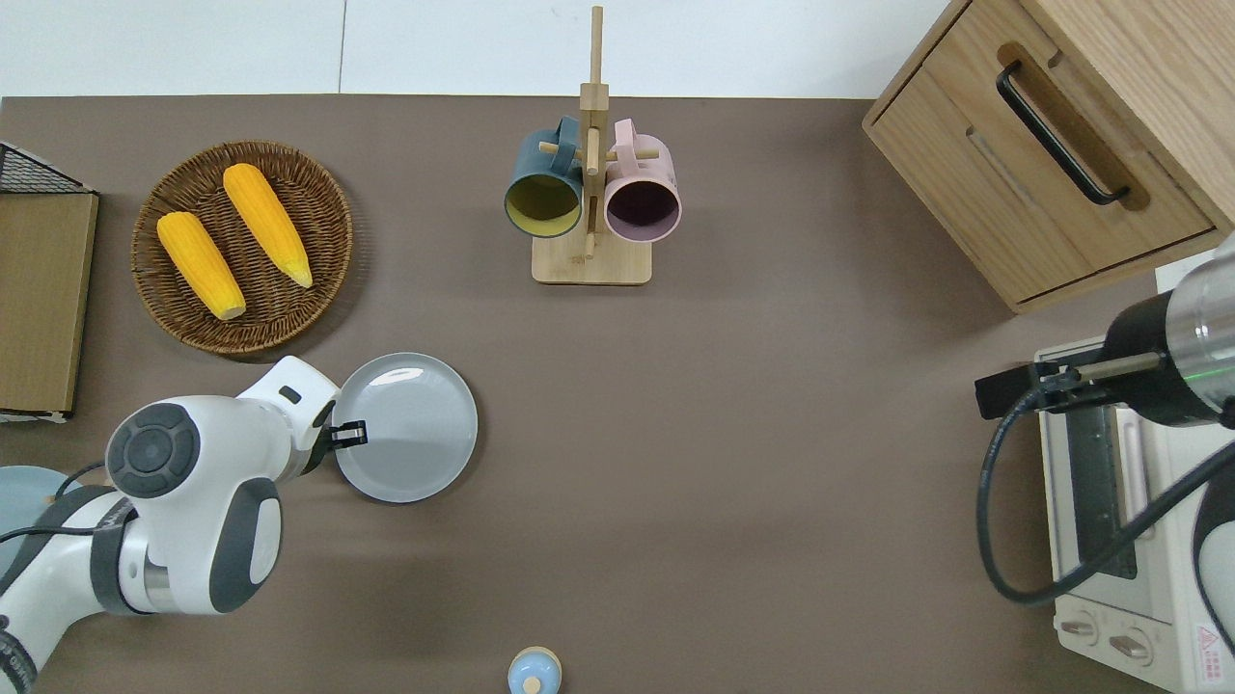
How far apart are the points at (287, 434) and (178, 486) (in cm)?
13.0
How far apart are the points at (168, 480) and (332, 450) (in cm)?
28.6
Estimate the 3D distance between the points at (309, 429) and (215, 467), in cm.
13.2
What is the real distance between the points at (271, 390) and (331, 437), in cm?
10.5
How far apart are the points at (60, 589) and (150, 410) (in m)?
0.15
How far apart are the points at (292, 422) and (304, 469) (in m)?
0.08
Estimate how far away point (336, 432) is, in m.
0.74
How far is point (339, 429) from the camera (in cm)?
74.9
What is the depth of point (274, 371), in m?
0.65
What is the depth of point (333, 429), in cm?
73.3
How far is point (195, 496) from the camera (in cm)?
50.0
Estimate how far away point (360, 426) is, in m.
0.76
